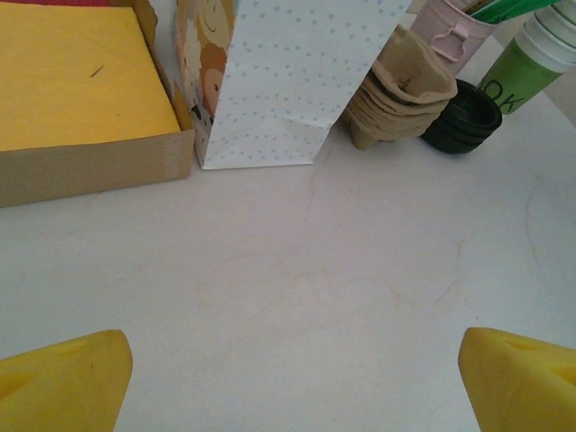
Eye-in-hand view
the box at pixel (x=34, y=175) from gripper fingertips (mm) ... 225
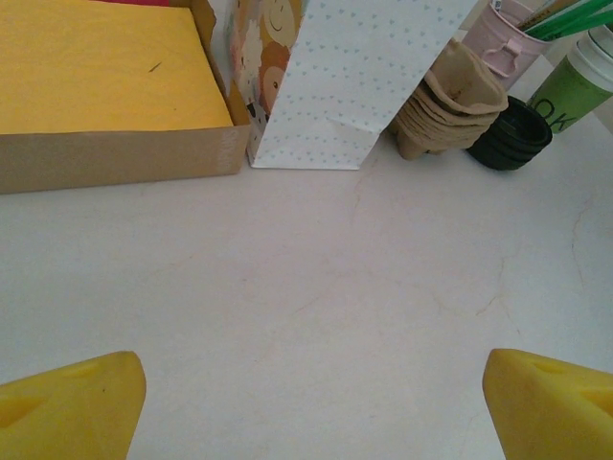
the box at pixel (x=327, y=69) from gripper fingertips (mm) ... 233
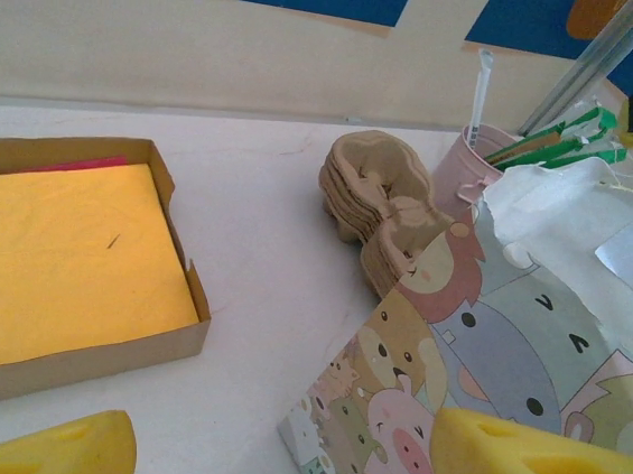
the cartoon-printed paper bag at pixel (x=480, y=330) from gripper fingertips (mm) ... 101
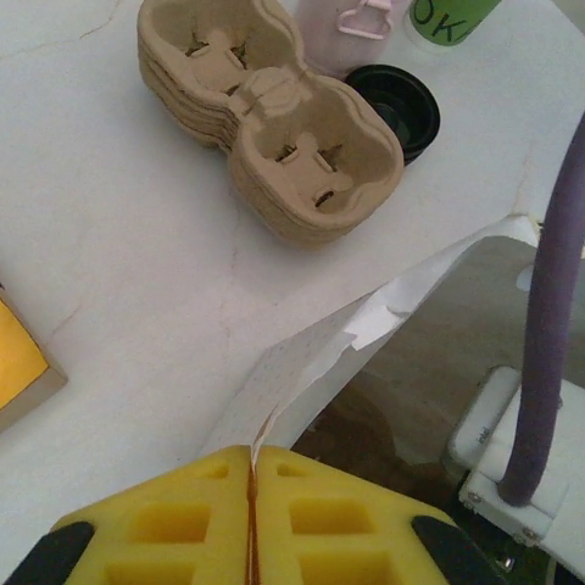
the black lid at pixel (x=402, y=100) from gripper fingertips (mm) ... 409
